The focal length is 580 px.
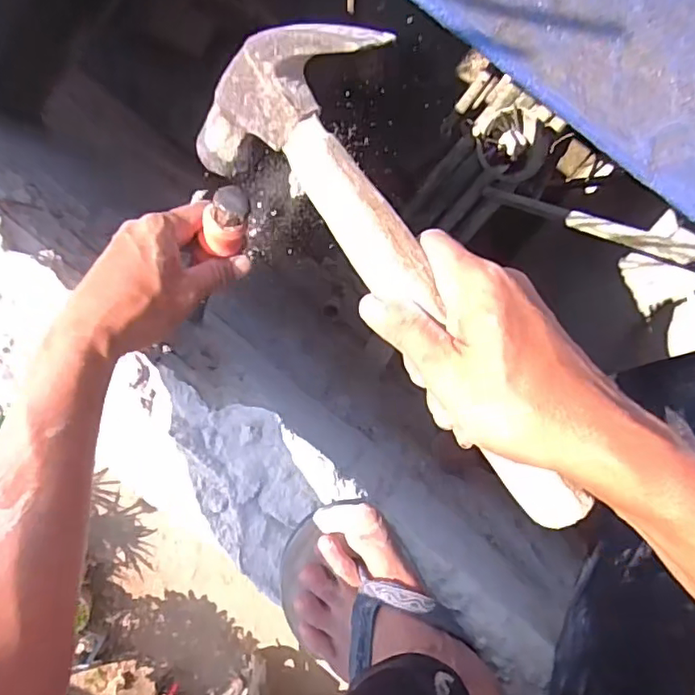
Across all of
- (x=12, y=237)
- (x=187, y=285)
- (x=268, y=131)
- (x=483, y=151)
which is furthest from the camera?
(x=483, y=151)

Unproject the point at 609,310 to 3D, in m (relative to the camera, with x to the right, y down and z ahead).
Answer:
(0.956, -0.137, 2.108)

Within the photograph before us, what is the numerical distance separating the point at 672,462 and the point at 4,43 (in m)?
0.906

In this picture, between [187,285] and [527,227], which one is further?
[527,227]

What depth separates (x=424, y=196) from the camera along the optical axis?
2.393 metres

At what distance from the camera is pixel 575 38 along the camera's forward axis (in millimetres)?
371

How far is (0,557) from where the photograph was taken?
0.946 ft

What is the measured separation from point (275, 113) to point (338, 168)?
0.044 metres

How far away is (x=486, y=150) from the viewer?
213.9 centimetres

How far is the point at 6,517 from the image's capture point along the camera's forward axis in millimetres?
299

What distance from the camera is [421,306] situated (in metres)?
0.287

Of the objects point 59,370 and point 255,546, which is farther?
point 255,546

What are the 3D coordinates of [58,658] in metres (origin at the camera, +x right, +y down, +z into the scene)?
(-0.148, 0.159, 0.295)

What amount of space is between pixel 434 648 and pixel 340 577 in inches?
3.25

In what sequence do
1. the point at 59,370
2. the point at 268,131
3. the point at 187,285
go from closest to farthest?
the point at 268,131 → the point at 59,370 → the point at 187,285

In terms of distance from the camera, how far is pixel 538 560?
0.844 metres

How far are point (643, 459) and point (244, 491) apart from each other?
0.304 m

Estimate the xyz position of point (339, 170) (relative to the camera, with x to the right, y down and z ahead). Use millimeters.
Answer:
(-4, -89, 291)

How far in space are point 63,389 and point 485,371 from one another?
239 millimetres

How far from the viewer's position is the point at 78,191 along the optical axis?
2.262 feet

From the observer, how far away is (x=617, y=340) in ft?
6.109

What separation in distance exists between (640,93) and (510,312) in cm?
22.7

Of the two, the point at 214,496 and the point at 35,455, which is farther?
the point at 214,496
